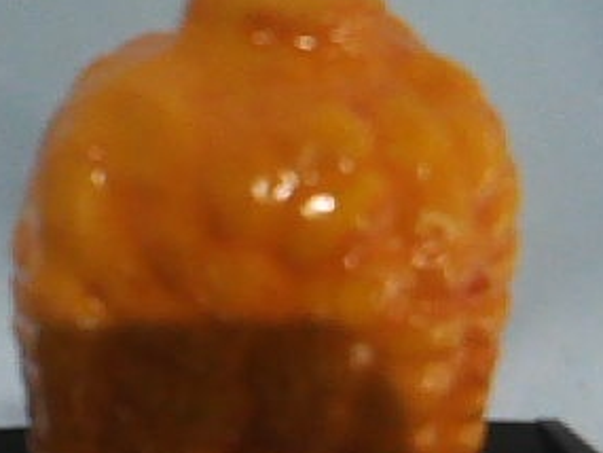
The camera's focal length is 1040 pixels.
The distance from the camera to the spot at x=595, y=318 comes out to 14.7 centimeters.
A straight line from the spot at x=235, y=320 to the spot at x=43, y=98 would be 7.2 centimeters long.
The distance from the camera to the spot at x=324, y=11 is 8.1 centimeters.
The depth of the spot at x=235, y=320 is 8.0 centimeters.
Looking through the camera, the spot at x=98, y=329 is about 8.0 centimeters away.
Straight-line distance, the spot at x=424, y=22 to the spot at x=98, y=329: 7.4 centimeters.
